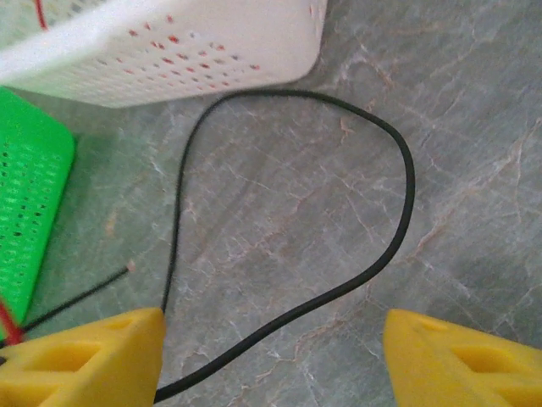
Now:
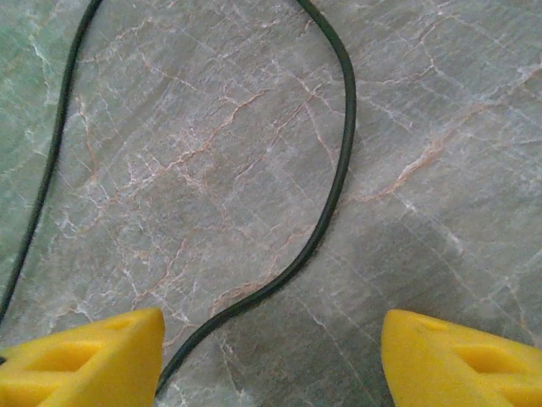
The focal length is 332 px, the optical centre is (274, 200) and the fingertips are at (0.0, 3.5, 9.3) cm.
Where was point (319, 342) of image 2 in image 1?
[375, 368]
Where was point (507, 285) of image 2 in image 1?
[506, 320]
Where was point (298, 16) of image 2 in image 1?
[335, 133]
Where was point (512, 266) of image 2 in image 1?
[508, 306]
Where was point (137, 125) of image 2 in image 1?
[230, 216]
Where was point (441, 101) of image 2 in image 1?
[442, 189]
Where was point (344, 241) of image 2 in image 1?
[385, 294]
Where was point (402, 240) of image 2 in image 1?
[426, 290]
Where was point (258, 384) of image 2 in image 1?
[335, 401]
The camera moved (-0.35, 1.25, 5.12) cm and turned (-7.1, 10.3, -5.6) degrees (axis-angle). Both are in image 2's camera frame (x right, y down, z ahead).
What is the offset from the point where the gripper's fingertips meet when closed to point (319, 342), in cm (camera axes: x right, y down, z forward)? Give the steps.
In image 1: (375, 368)
Lens distortion: small
Without the rotation = (375, 368) rotated by (7.1, -10.3, 5.6) degrees = (296, 320)
Parallax in x = 296 - 319 = -23 px
Pixels from centre = 296 - 274 = 22 px
Depth = (focal length · move right - pixels from centre · move ahead) / parallax = (332 · (-0.35) - 22 · 5.12) / (-23) = (-116.2 - 112.64) / (-23) = -228.84 / (-23) = 9.9 cm
Right of the camera = (x - centre x) · depth / focal length = (319 - 274) · 9.9 / 332 = 1.3 cm
Down from the camera = (y - centre y) · depth / focal length = (342 - 200) · 9.9 / 332 = 4.2 cm
Offset = (right, down, depth) - fingertips = (1.3, 4.2, 9.9) - (0.0, 3.5, 9.3) = (1.3, 0.7, 0.6) cm
Between the fingers? yes
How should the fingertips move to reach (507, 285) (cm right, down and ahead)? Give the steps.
In image 1: (506, 320)
Lens distortion: small
Without the rotation = (506, 320) rotated by (7.1, -10.3, 5.6) degrees = (411, 283)
Parallax in x = 411 - 507 = -96 px
Pixels from centre = 411 - 274 = 137 px
Depth = (focal length · move right - pixels from centre · move ahead) / parallax = (332 · (-0.35) - 137 · 5.12) / (-96) = (-116.2 - 701.44) / (-96) = -817.64 / (-96) = 8.5 cm
Right of the camera = (x - centre x) · depth / focal length = (507 - 274) · 8.5 / 332 = 6.0 cm
Down from the camera = (y - centre y) · depth / focal length = (285 - 200) · 8.5 / 332 = 2.2 cm
Offset = (right, down, depth) - fingertips = (6.0, 2.2, 8.5) - (0.0, 3.5, 9.3) = (6.0, -1.3, -0.8) cm
Between the fingers? no
